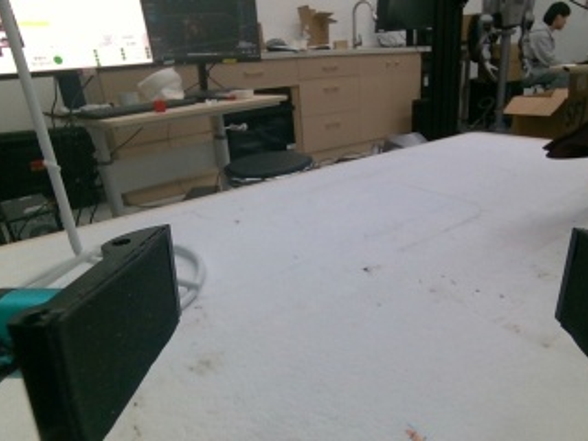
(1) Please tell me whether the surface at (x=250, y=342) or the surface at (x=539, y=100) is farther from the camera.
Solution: The surface at (x=539, y=100).
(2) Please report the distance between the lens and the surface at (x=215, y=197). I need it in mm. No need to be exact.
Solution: 465 mm.
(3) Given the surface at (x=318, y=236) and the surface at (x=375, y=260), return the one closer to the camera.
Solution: The surface at (x=375, y=260).
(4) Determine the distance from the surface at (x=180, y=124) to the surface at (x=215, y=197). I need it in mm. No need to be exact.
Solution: 2143 mm.
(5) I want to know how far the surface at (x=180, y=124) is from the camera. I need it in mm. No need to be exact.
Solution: 2452 mm.
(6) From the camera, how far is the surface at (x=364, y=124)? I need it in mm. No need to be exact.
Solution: 3346 mm.
